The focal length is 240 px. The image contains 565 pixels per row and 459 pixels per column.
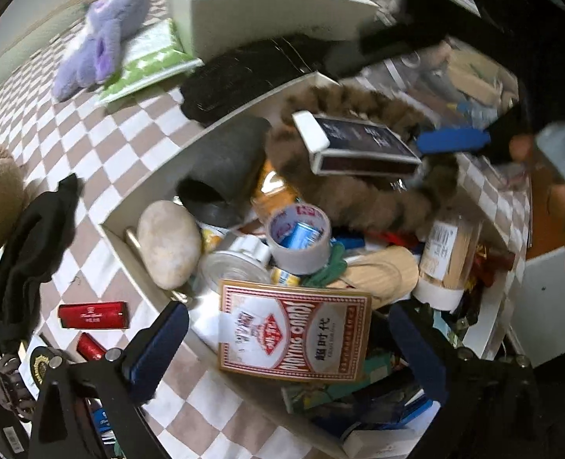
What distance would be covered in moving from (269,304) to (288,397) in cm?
6.1

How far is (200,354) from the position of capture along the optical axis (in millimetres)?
121

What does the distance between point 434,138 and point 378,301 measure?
122mm

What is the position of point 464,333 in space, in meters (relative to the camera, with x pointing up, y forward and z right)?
(-0.093, 0.155, 0.164)

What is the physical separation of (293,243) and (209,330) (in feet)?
0.27

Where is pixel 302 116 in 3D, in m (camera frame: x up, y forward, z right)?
(0.077, 0.150, 0.013)

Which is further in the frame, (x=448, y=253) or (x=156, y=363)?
(x=448, y=253)

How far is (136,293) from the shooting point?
0.541 ft

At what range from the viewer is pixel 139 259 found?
0.16 meters

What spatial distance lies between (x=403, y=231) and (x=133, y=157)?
0.26 metres

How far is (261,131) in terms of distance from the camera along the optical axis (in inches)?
6.90

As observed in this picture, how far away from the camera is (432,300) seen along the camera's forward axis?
0.521ft

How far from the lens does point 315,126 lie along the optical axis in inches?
5.57

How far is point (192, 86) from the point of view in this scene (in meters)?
0.22

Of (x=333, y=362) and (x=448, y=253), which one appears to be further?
(x=448, y=253)

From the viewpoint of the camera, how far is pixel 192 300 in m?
0.16

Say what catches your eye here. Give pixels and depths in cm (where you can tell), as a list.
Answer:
- white box [226, 121]: 17.4 cm
- red playing-card pack [294, 336]: 12.0 cm
- black glove [246, 75]: 22.1 cm
- dark navy card box [357, 146]
- purple plush [97, 52]
- black cloth [31, 255]

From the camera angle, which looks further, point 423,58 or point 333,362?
point 423,58
